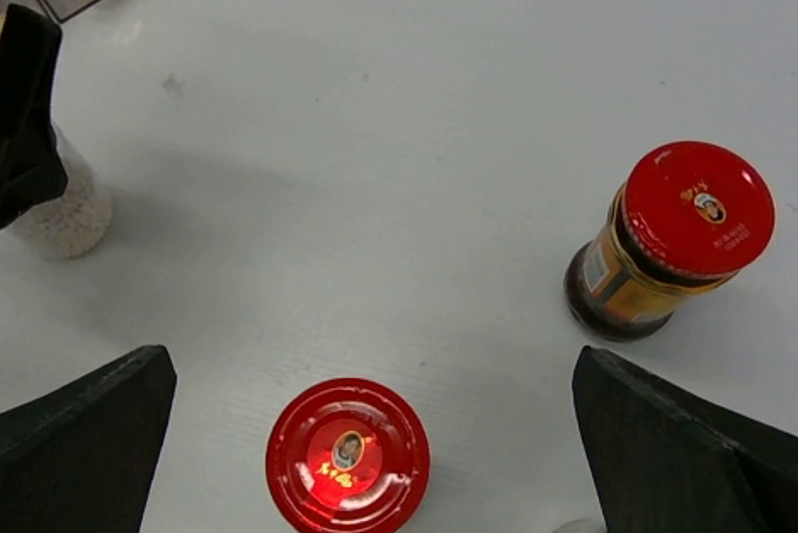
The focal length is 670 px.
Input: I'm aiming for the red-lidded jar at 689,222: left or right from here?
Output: Right.
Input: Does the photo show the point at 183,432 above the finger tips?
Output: No.
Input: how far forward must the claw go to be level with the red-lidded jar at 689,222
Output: 125 millimetres ahead.
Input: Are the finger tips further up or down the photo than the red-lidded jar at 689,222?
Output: The finger tips are further down in the photo.
